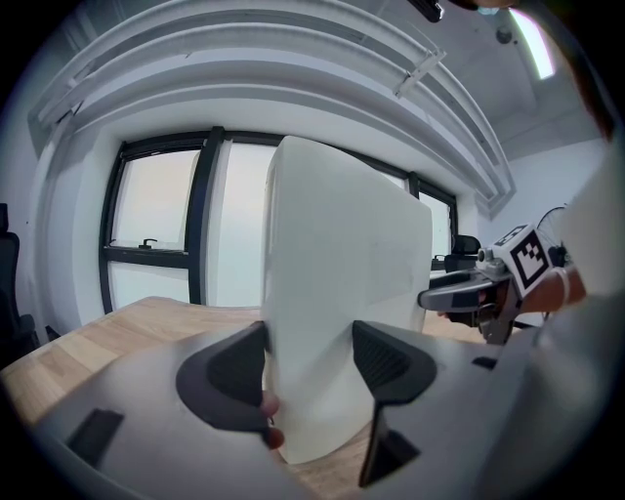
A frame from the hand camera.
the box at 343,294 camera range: 3.8 in
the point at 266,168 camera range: 36.8 in
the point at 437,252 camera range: 53.2 in
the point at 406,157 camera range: 38.9 in
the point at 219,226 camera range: 34.1 in
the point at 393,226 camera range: 4.5 in
